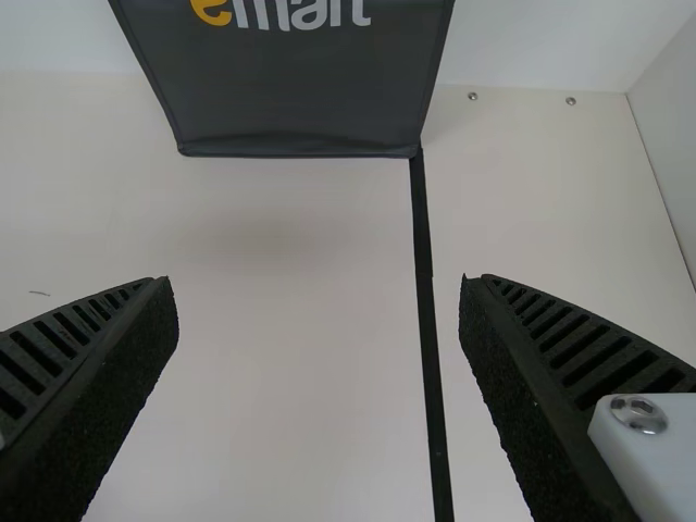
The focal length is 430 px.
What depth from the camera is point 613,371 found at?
7.4cm

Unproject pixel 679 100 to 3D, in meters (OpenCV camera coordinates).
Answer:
(0.402, -0.195, 0.515)

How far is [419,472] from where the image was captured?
389 mm

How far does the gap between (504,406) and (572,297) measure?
0.441 metres

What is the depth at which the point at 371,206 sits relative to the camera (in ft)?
1.666

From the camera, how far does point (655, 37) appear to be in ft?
1.742

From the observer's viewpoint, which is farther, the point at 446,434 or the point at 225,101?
the point at 225,101

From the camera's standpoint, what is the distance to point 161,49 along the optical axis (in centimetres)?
39.2

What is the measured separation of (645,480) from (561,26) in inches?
23.80

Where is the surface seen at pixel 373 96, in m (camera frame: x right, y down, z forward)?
(0.026, -0.172, 0.447)

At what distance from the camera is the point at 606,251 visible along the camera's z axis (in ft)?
1.634

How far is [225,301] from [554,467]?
415mm

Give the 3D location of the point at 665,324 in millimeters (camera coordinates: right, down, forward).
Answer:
(347, 70, 463)

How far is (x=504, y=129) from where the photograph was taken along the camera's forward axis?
56.9cm

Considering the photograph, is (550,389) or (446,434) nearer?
(550,389)

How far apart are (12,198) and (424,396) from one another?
1.683ft

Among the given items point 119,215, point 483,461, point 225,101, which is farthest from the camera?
point 119,215

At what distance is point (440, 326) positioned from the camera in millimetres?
449

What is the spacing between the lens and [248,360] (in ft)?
1.392

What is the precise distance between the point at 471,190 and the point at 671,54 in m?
0.308

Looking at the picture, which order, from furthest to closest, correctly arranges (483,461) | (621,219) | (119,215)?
(621,219) → (119,215) → (483,461)

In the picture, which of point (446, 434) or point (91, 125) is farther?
point (91, 125)

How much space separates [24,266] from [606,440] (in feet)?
1.813
